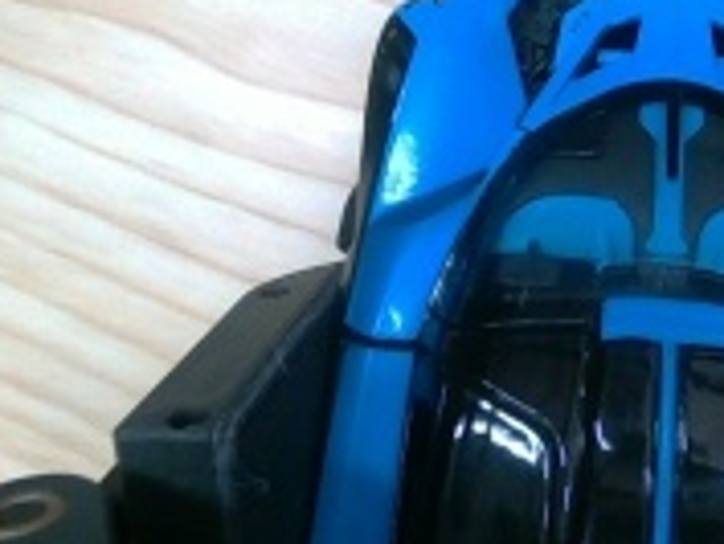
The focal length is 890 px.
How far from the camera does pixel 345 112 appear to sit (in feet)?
0.445

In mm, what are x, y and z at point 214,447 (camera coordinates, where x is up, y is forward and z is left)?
(-12, 64, 10)

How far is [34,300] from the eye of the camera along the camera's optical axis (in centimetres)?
13.7

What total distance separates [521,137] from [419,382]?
25 mm

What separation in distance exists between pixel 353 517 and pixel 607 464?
0.070 ft

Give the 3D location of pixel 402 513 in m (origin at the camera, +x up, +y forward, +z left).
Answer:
(-0.020, 0.074, -0.004)

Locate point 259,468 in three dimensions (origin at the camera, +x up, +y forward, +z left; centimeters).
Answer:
(-1.4, 6.8, 0.7)

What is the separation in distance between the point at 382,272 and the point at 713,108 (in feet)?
0.113

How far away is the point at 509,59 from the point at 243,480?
46 mm

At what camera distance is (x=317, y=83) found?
0.139 m

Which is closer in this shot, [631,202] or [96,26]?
[631,202]

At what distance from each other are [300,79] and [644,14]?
6.7cm

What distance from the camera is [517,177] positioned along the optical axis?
0.268 feet

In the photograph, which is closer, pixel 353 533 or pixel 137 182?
pixel 353 533

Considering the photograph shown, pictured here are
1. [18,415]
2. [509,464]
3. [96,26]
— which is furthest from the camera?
[96,26]

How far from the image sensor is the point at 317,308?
81 millimetres

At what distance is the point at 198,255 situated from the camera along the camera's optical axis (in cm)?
13.3

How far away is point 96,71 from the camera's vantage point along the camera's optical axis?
15.0 cm

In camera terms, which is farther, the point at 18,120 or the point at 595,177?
the point at 18,120

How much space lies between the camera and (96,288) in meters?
0.136

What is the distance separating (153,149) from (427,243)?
7.3 centimetres

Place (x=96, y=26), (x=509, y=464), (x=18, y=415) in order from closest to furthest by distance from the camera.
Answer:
(x=509, y=464)
(x=18, y=415)
(x=96, y=26)

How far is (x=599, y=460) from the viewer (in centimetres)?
7.1
